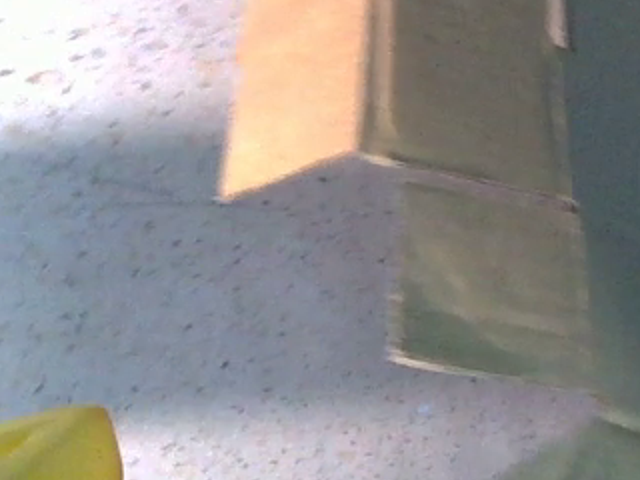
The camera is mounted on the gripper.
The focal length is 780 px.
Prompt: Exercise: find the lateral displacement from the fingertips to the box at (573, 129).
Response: About 43 mm to the right.

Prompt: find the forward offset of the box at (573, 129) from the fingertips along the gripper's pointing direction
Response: The box at (573, 129): 141 mm.

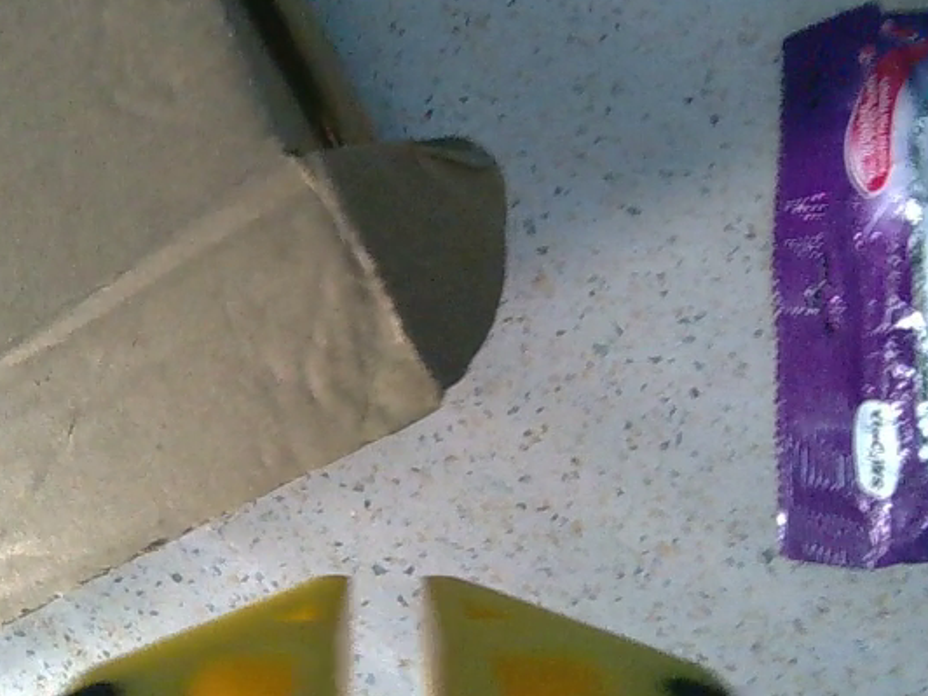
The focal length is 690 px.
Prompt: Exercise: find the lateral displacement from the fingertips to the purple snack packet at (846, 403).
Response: About 115 mm to the right.

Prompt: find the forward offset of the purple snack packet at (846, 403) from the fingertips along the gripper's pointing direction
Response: The purple snack packet at (846, 403): 79 mm.

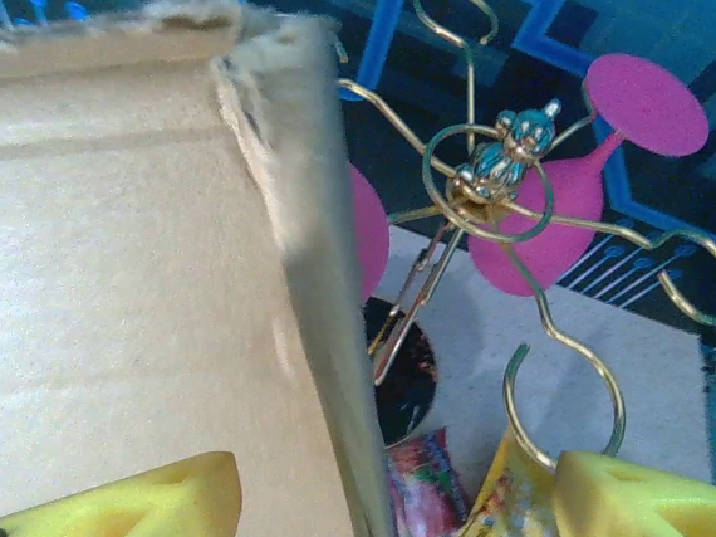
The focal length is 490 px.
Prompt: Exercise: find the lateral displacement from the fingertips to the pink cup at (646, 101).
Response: About 140 mm to the right.

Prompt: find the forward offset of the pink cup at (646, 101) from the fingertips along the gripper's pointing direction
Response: The pink cup at (646, 101): 224 mm.

